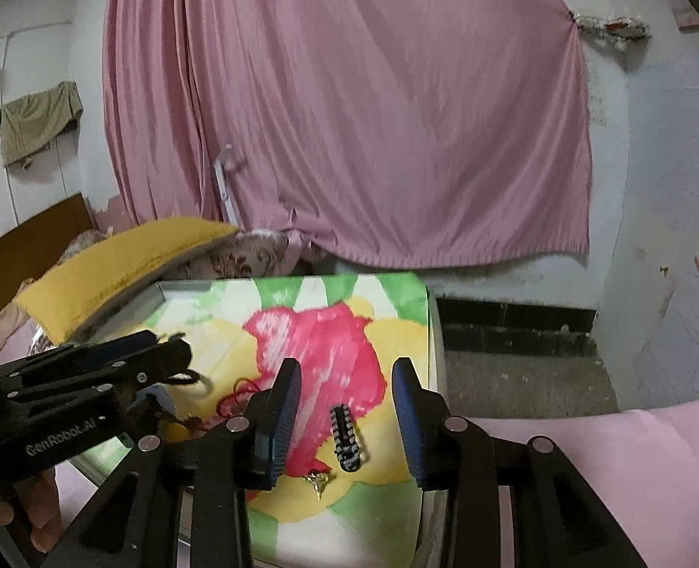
front-most of the bench seen at 432,352, the black-and-white beaded clip seen at 347,438 ... The black-and-white beaded clip
the yellow cushion seen at 130,259 distance from the pink curtain seen at 365,131 ... 87.1 cm
the small gold charm seen at 320,481 distance to camera ... 14.7 cm
direct distance the small gold charm seen at 320,481–the black-and-white beaded clip seen at 347,438 ... 3.3 cm
Euclidean point 423,457–point 339,156 ... 116.1 cm
camera-nearest of the painted cloth seen at 321,342 and the yellow cushion seen at 130,259 ... The painted cloth
depth reading for the pink curtain seen at 365,131 ... 100.1 cm
point 298,352 depth estimate ... 25.4 cm
